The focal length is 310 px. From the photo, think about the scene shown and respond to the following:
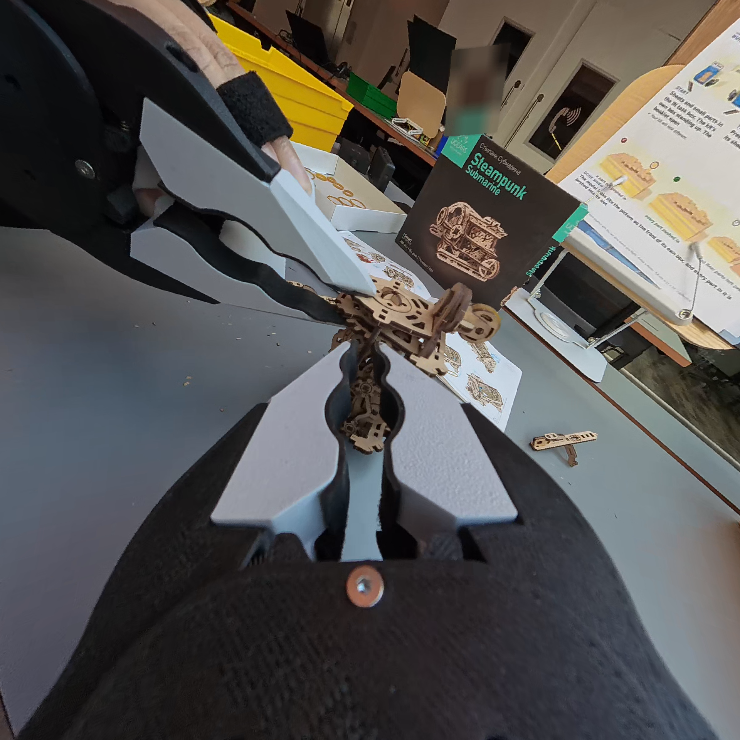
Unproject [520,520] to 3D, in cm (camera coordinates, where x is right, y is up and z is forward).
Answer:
(3.1, -3.1, 6.4)

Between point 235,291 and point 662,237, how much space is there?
0.535 metres

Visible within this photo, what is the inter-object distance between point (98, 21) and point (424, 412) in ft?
0.453

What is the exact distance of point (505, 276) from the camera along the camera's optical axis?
396 mm

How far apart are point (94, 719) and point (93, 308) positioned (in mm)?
212

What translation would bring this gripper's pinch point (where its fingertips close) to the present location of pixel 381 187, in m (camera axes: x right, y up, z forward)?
(0.024, 0.350, 0.464)

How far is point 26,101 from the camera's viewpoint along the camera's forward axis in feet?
0.311

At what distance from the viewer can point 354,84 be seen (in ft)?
6.243

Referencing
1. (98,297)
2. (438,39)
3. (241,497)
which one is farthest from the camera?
(438,39)

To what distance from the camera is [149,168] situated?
12.4cm

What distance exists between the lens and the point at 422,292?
39.6cm

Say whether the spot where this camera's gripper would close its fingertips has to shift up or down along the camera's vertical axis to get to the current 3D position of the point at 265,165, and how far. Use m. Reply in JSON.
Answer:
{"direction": "up", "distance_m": 0.058}

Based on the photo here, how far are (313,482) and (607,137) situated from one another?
0.607m

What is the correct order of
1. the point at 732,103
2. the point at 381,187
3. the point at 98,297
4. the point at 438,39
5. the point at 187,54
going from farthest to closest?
the point at 438,39, the point at 381,187, the point at 732,103, the point at 98,297, the point at 187,54

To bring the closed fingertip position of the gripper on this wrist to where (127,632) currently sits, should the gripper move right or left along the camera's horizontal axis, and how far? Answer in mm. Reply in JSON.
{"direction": "left", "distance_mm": 36}

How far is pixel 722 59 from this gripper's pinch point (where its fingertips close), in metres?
0.605

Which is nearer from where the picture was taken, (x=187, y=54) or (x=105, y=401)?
(x=187, y=54)

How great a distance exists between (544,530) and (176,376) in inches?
7.55

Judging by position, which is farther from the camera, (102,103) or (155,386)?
(155,386)

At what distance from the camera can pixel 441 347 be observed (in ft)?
0.544

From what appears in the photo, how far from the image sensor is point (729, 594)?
0.286m

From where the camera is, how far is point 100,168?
10.8 cm

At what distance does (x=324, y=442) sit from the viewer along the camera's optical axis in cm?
8.2

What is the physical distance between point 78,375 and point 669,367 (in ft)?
19.425

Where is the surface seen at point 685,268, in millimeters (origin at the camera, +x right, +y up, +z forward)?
(404, 130, 397)

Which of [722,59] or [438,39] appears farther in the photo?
[438,39]

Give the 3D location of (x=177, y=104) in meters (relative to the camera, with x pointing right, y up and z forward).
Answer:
(-0.059, 0.081, 0.095)
